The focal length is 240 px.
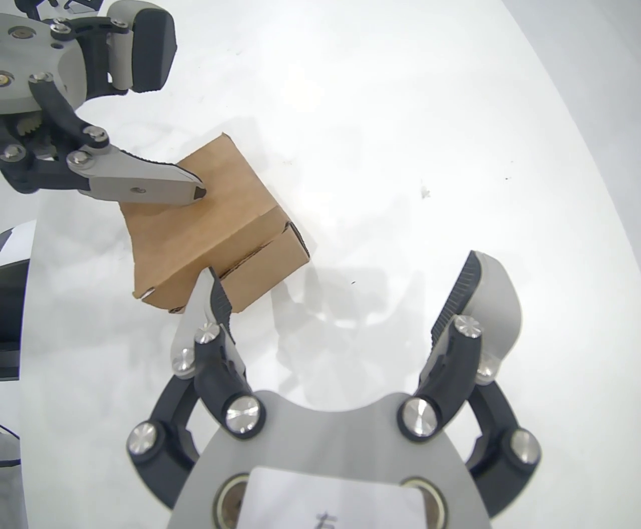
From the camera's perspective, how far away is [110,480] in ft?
0.54

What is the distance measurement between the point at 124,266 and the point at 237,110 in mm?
196

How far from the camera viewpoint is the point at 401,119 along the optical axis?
0.787 ft

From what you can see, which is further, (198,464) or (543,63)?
(543,63)

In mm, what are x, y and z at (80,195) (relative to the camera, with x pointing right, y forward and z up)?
(-267, 234, 58)

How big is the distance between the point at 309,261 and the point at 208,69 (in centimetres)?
26.4

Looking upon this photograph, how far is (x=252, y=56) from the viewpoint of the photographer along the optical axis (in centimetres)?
27.2

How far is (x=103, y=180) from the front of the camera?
0.310 ft

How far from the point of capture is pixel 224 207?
0.414ft

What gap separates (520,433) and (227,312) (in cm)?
10.7

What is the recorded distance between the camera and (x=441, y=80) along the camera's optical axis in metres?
0.25

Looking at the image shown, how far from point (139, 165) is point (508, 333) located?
0.16m

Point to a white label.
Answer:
(332, 493)

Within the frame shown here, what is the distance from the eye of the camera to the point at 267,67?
0.873 feet

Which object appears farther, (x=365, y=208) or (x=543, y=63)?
(x=543, y=63)

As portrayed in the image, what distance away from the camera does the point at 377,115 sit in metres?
0.24

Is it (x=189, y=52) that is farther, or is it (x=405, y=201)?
(x=189, y=52)

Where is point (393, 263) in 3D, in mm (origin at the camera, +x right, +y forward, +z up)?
(57, 203, -12)
